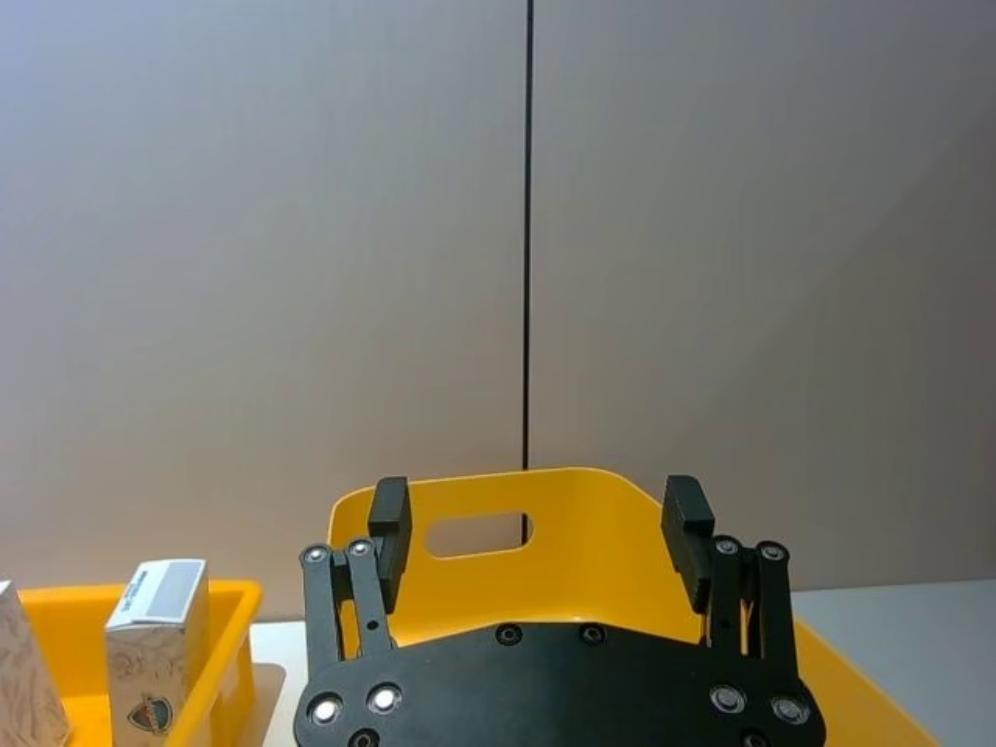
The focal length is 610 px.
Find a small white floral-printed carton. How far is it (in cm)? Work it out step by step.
Pixel: (157, 626)
Opposite edges: (108, 652), (207, 652)
Size in the image = 207 - 108 = 99 px
True size ≈ 5.1 cm
Depth = focal length * true size / size in the image = 610 * 5.1 / 99 = 31.4 cm
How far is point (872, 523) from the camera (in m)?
0.48
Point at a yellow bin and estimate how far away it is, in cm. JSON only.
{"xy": [589, 514], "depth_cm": 44.6}
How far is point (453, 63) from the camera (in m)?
0.39
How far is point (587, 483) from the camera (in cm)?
44.5
